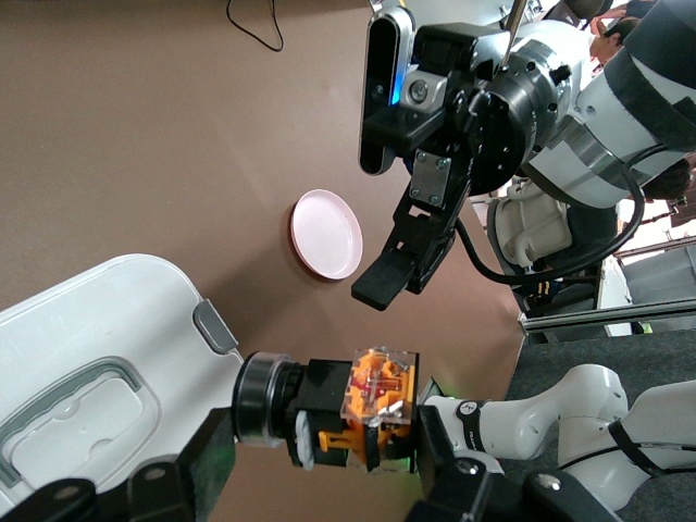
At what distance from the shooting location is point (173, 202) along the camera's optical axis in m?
0.65

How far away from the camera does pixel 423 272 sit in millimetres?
298

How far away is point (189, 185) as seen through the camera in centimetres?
67.7

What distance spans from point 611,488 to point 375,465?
2.259 ft

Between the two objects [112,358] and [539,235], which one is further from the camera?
[539,235]

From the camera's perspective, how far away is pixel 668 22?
0.26 meters

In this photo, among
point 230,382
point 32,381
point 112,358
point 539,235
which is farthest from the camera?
point 539,235

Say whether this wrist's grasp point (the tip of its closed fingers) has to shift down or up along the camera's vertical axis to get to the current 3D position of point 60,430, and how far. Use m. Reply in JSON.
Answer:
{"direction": "down", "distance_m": 0.080}

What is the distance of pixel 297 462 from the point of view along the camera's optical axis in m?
0.14

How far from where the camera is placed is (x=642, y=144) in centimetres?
29.7

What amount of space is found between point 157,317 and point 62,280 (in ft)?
0.58

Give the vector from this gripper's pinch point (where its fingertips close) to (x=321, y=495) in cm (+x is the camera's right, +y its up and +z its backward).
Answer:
(-4.2, -33.4, -55.7)

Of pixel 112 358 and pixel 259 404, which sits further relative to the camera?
pixel 112 358

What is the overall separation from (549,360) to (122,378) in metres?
1.36

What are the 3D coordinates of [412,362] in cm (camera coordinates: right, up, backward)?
(2.2, -3.5, -15.0)

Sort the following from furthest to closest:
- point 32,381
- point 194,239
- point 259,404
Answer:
point 194,239 → point 32,381 → point 259,404

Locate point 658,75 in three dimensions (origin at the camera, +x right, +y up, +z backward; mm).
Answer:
(199, 123, -271)

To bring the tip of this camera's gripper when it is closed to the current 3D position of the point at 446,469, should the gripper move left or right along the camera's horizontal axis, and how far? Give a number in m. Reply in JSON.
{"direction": "right", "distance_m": 0.036}

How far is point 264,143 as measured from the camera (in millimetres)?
816

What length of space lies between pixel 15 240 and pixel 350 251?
57.8 centimetres

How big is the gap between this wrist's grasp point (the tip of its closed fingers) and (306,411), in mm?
28

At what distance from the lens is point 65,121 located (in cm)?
56.2

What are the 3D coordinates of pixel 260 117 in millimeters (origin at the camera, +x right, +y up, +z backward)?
(-178, 288, -821)

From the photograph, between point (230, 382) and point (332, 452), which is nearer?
point (332, 452)

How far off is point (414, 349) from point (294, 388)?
0.89 meters

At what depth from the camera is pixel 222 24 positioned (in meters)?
0.80

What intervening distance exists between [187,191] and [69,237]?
188mm
